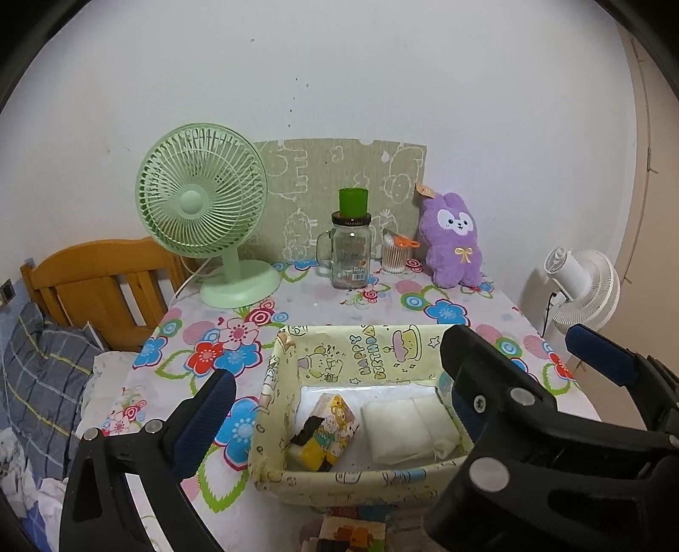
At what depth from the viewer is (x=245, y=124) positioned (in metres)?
0.435

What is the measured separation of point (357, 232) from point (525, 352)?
1.173 ft

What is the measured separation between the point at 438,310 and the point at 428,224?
0.193 m

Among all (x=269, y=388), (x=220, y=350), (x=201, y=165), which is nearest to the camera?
(x=269, y=388)

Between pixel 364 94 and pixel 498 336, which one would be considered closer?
pixel 498 336

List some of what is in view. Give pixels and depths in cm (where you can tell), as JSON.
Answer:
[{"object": "yellow fabric basket", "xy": [276, 408], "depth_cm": 19.6}, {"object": "glass jar", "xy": [349, 252]}, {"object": "table", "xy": [297, 297], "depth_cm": 48.4}, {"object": "green desk fan", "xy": [202, 203], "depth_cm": 30.5}, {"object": "cotton-swab holder", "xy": [395, 254], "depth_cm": 54.6}, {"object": "purple plush rabbit", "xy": [454, 241], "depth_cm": 49.7}]

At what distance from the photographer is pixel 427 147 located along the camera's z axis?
499 mm

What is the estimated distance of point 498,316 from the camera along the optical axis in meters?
0.433

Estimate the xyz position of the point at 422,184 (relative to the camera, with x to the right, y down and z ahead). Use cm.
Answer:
(18.4, -25.9, 54.7)

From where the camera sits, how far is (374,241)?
615 mm

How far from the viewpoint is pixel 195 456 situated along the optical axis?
2.68 inches

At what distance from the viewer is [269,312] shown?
0.443m

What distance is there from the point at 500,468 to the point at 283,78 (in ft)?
2.026

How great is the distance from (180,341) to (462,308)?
50.6 cm

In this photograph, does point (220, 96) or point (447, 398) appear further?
point (220, 96)

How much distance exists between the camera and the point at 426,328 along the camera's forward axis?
25.9cm

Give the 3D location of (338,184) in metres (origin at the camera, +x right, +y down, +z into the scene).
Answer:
(-0.010, -0.244, 0.535)

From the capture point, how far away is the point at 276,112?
0.431m
